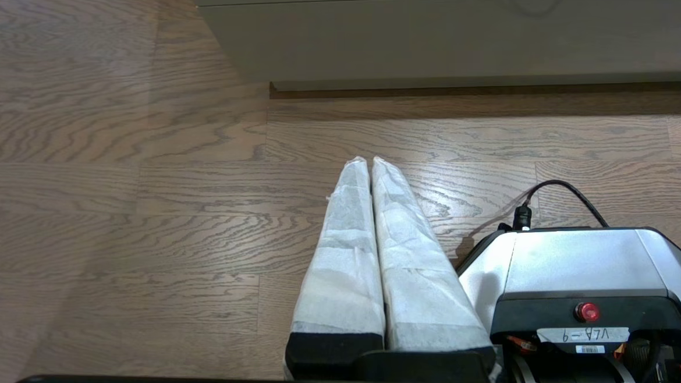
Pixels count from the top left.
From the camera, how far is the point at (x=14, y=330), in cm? 83.6 cm or so.
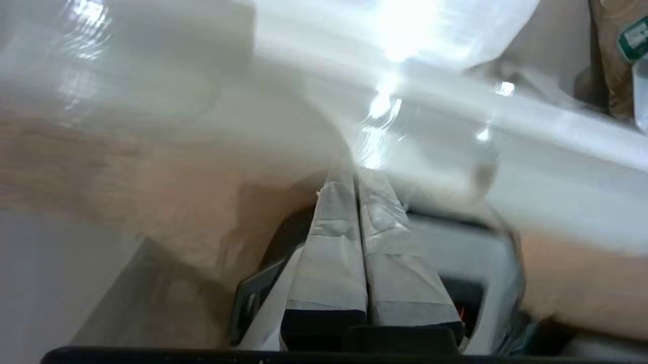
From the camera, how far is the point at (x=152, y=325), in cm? 87.1 cm or so.
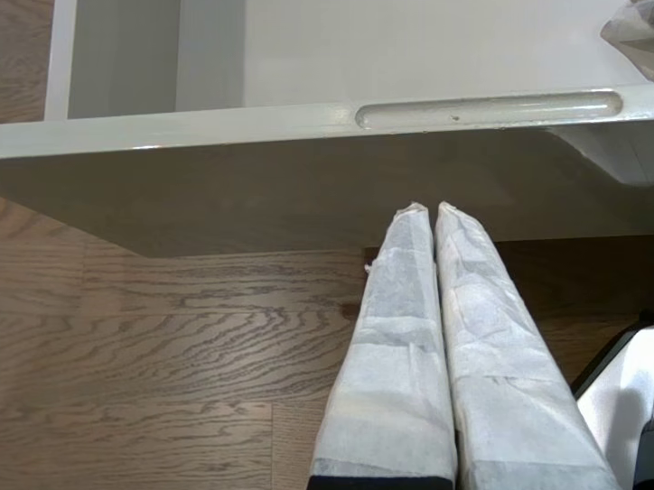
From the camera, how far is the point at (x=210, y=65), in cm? 53.0 cm or so.
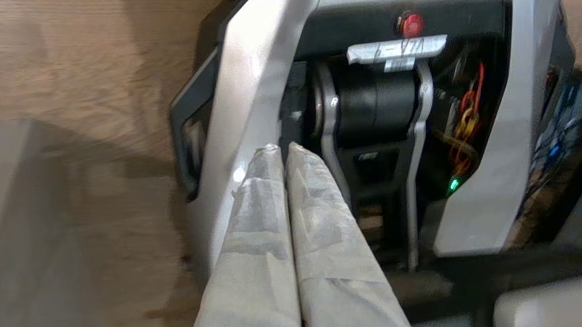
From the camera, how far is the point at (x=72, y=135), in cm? 77.4 cm or so.
